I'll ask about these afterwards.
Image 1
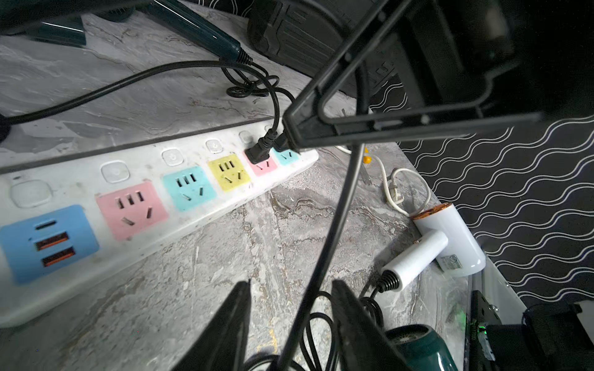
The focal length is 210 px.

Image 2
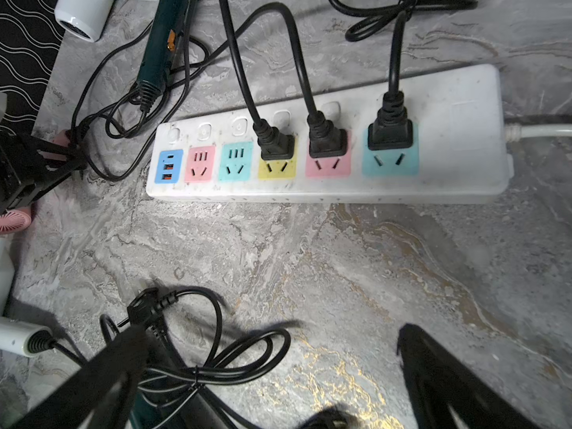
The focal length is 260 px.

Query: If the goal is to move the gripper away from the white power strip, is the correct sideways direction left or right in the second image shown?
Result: left
